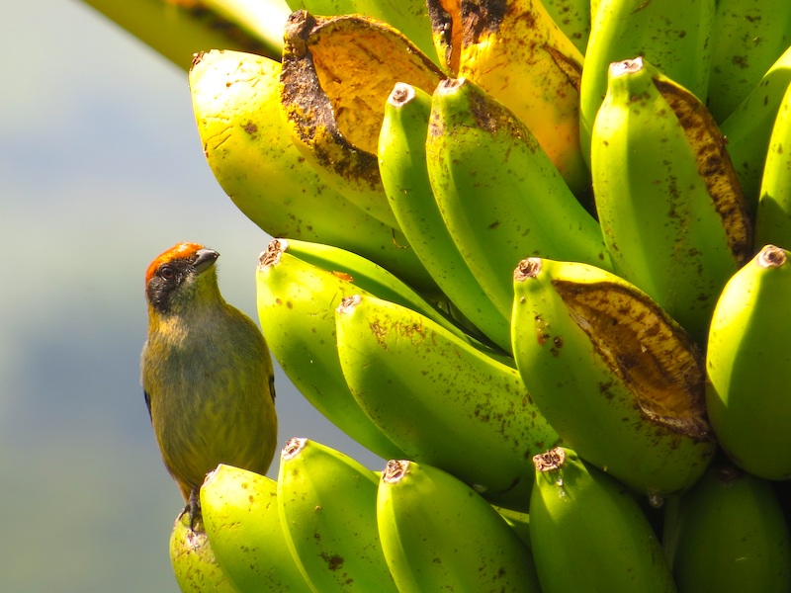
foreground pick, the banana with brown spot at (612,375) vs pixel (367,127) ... The banana with brown spot at (612,375)
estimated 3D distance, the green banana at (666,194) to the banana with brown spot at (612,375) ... 8.5 cm
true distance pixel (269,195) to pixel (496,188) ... 20.4 cm
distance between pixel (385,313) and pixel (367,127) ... 13.0 cm
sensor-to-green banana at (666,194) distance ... 63.5 cm
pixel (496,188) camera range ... 65.2 cm
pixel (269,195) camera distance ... 82.0 cm
